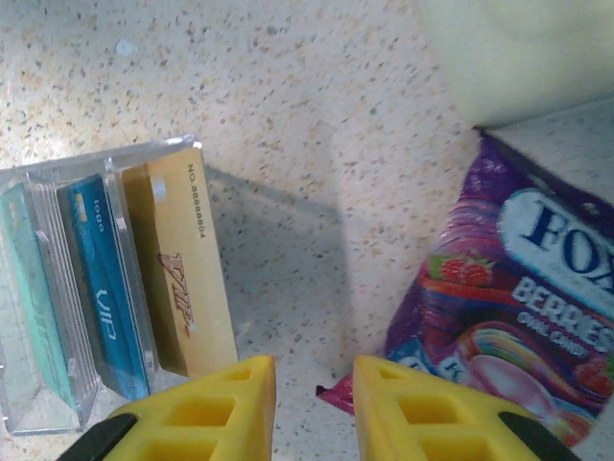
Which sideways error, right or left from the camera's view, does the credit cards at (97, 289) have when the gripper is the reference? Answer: Left.
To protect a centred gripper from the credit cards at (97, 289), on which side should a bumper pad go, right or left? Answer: Left.
